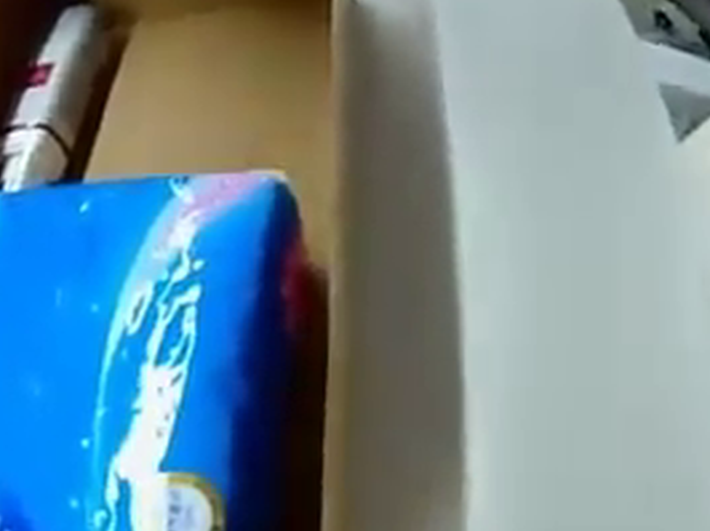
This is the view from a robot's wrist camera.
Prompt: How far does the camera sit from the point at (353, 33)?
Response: 9.9 inches

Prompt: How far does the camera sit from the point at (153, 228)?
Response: 5.4 inches

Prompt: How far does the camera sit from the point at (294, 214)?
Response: 6.0 inches

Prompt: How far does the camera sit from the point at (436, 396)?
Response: 6.9 inches

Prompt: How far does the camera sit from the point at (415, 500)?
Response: 6.3 inches

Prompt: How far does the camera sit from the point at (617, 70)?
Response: 9.5 inches

